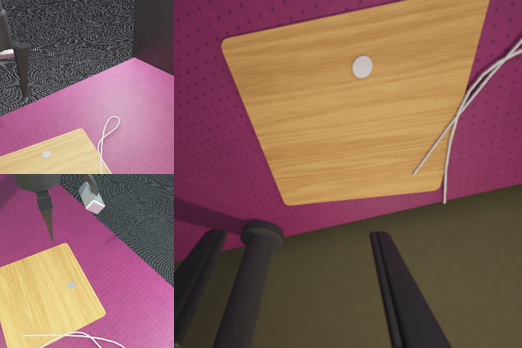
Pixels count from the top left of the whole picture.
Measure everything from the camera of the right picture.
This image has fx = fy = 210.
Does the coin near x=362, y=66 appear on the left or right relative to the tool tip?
right
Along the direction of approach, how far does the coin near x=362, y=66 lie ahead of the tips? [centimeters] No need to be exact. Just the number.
21
